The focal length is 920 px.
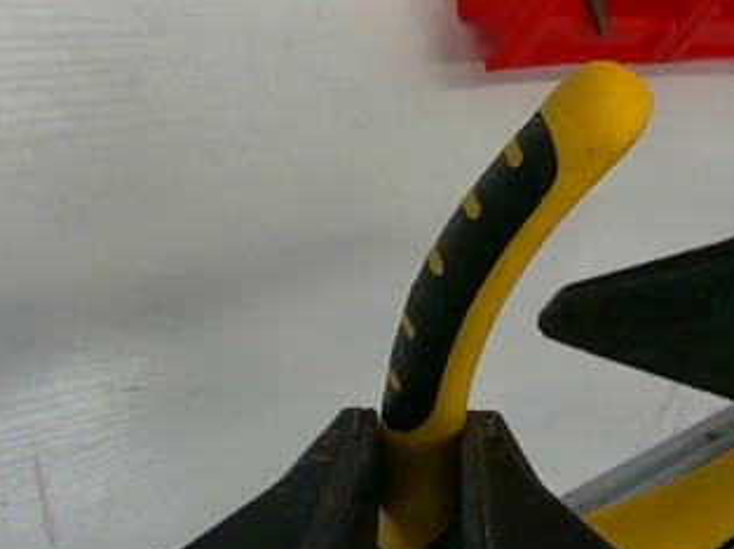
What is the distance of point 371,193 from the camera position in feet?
1.24

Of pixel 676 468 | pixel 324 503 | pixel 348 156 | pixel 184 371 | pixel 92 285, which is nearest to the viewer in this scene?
pixel 324 503

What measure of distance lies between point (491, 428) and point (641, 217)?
0.40 meters

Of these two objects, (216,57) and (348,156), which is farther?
(348,156)

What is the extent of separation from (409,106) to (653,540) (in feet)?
0.89

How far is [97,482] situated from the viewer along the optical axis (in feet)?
1.00

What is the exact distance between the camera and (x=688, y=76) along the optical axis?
526 millimetres

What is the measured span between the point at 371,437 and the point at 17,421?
0.644 feet

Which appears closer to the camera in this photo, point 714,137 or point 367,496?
point 367,496

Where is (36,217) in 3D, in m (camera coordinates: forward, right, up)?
(0.293, -0.101, 0.017)

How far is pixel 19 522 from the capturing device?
0.956 feet

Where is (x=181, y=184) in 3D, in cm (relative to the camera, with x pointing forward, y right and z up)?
(32.4, -6.3, 3.0)

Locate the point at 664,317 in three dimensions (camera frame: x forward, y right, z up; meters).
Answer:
(0.192, 0.064, -0.009)

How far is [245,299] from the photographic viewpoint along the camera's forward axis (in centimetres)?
34.0

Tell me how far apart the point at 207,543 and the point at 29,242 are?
22.2 centimetres

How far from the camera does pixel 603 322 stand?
194 millimetres

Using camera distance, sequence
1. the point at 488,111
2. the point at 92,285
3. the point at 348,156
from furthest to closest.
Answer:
1. the point at 488,111
2. the point at 348,156
3. the point at 92,285

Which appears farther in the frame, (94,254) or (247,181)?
(247,181)

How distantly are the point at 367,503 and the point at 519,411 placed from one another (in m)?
0.33

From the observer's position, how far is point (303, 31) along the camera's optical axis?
13.92 inches

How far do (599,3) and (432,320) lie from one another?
30.9cm

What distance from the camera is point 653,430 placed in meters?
0.51

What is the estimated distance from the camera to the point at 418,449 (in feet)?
0.43
